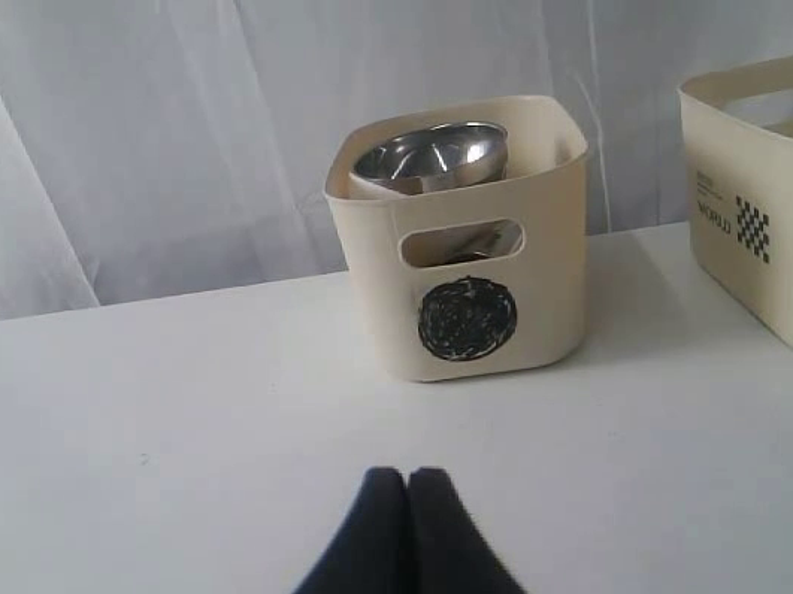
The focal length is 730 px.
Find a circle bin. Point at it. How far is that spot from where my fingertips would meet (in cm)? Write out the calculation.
Where the fingertips would meet: at (406, 521), depth ~ 12.0 cm
Circle bin: at (496, 314), depth ~ 48.5 cm
Ahead = object depth - fingertip depth = 48.5 - 12.0 = 36.5 cm
Right of the fingertips ~ 6.4 cm
Down from the fingertips ~ -3.9 cm
Total distance = sqrt(ahead**2 + right**2 + down**2) = sqrt(36.5**2 + 6.4**2 + (-3.9)**2) = 37.3 cm
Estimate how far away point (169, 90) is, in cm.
74.2
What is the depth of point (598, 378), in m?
0.494
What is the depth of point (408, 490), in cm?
10.8
